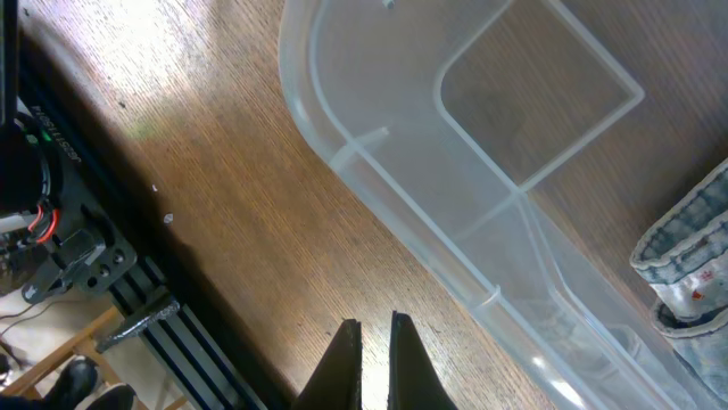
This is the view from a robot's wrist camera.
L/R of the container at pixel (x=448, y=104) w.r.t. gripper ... right
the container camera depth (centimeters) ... 19.8
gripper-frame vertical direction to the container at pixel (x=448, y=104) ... up
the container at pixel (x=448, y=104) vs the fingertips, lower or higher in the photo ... higher
